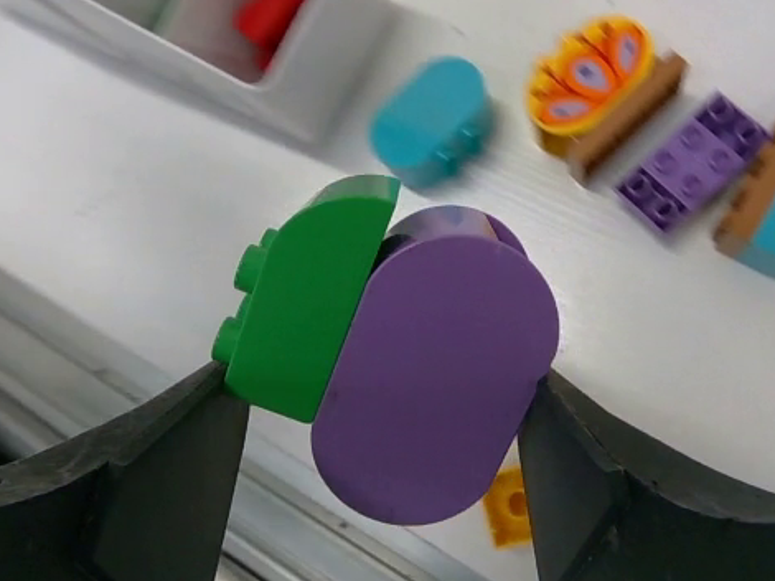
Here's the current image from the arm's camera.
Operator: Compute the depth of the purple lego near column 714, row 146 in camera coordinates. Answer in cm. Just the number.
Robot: 28.2
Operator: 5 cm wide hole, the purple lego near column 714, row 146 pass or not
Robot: yes
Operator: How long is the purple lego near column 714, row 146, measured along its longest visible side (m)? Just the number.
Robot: 0.063
